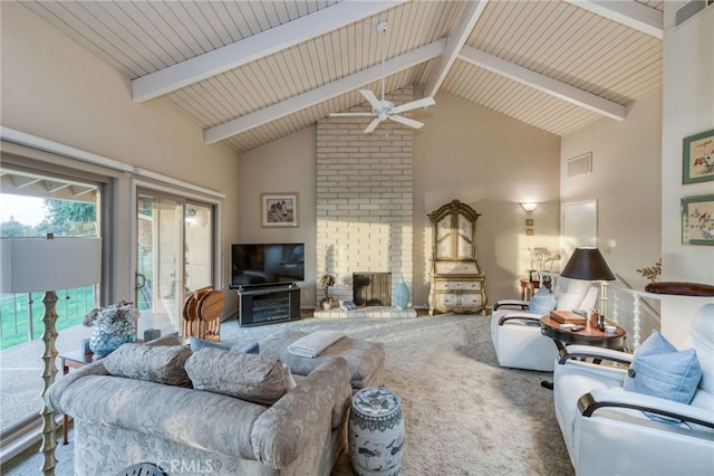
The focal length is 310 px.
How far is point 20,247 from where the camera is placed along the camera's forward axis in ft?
4.49

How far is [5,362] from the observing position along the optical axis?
213 centimetres

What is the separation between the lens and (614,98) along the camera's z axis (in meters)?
4.11

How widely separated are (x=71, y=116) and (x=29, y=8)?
65 centimetres

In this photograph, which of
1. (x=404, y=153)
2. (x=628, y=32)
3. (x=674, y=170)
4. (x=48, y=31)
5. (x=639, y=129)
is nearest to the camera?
(x=48, y=31)

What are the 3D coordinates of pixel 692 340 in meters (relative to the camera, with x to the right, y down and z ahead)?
(1.92, 0.58, 1.76)

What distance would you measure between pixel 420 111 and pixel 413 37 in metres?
1.82

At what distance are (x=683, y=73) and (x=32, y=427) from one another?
5.66m

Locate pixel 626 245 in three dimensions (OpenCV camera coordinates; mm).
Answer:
(3625, 98, 4133)

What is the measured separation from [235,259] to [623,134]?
231 inches

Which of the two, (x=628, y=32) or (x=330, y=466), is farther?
(x=628, y=32)

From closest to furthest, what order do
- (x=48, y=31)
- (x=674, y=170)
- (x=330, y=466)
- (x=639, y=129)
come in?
(x=330, y=466) → (x=48, y=31) → (x=674, y=170) → (x=639, y=129)

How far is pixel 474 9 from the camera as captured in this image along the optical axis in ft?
10.2

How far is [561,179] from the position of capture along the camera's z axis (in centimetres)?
550

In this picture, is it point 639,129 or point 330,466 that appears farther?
point 639,129

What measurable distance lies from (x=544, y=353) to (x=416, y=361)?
126 centimetres

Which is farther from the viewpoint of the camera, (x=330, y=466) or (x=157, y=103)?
(x=157, y=103)

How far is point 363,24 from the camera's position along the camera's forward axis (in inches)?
132

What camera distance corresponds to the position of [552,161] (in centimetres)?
553

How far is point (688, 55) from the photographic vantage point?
256cm

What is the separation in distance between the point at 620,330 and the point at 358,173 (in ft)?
13.7

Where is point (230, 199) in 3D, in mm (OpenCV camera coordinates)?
(-2177, -662, 5281)

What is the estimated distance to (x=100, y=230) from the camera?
105 inches
